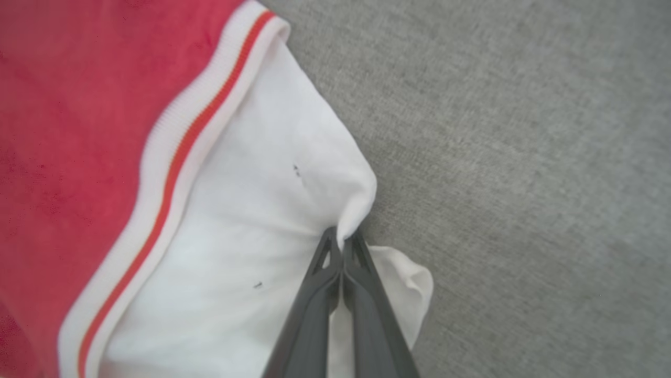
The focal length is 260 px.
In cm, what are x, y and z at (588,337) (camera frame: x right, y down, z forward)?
(8.1, 4.7, 7.9)

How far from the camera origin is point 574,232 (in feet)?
0.251

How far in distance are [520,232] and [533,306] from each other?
0.024 meters

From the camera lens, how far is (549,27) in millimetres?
73

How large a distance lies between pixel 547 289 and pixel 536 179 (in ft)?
0.113

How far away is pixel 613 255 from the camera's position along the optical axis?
0.249 feet

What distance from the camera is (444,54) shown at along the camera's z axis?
7.9 cm

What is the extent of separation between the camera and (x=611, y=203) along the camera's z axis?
7.5 cm

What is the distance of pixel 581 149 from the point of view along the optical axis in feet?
0.244

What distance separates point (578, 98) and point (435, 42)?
0.044m

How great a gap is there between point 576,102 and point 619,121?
0.014 metres

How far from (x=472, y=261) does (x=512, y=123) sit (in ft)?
0.144

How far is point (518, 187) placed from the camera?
0.256 feet

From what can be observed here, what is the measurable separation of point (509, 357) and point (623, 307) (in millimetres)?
38

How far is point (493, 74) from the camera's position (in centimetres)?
7.6

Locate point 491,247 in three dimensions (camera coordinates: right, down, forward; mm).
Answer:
(48, 18, 81)

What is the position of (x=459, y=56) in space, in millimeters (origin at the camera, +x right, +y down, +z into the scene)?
(38, -40, 78)

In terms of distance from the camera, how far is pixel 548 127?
0.075 m
